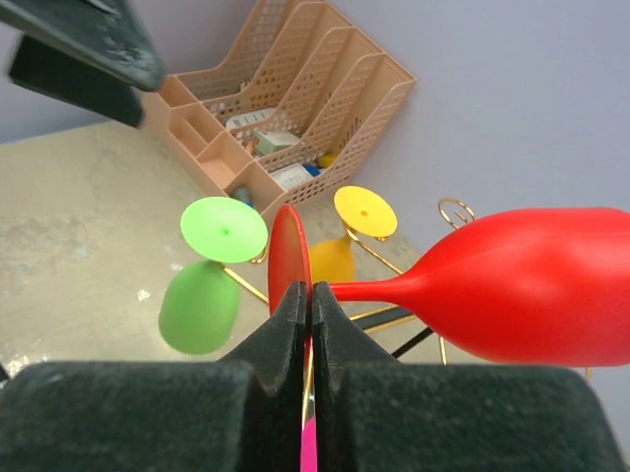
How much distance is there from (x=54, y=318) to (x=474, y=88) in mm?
729

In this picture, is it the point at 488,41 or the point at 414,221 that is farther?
the point at 414,221

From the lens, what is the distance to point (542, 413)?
0.03m

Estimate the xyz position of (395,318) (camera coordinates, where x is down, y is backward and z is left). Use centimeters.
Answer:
(7.5, -37.9, -7.3)

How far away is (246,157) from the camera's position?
29.01 inches

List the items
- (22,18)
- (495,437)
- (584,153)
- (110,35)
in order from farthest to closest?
(584,153), (110,35), (22,18), (495,437)

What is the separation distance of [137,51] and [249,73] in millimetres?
783

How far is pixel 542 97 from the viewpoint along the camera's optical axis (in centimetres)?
66.1

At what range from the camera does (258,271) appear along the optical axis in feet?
2.29

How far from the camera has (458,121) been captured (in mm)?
755

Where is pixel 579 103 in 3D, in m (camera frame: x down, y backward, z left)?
(-0.201, -0.634, -0.402)

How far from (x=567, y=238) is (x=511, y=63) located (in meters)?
0.60

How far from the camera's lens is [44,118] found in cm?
69.3

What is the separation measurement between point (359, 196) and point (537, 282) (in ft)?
1.00

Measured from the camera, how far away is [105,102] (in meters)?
0.26

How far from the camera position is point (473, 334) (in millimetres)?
184

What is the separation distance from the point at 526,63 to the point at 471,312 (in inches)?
24.61

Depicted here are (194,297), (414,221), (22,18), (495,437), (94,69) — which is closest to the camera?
(495,437)

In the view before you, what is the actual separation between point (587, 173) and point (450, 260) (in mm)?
615

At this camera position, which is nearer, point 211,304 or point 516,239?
point 516,239

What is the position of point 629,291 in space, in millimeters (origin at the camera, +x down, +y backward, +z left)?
(23, -170, -130)

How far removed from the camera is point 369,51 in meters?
0.79

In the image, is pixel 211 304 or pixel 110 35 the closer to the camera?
pixel 110 35
